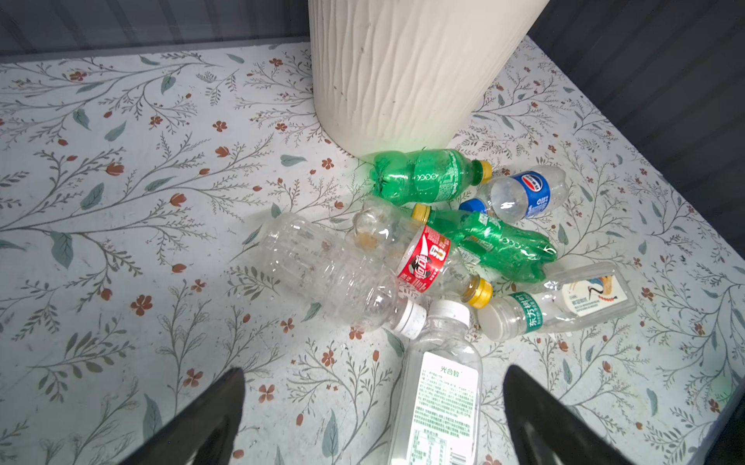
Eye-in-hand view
Question: Along the horizontal axis, is the white-capped bottle located at [435, 427] to the left of the gripper? Answer yes or no.
Answer: No.

Question: left or right: which way must the green bottle located at [428, 176] be moved to line up with the gripper?
Answer: Left.

Question: Is the white-capped bottle located at [435, 427] located up or down from the green bottle located at [428, 176], as seen in the picture?
Answer: Down.

Question: If the gripper moves 0.1 m straight forward, do its fingertips undershoot the position level with the white-capped bottle located at [435, 427]? Answer yes or no.
Answer: No.

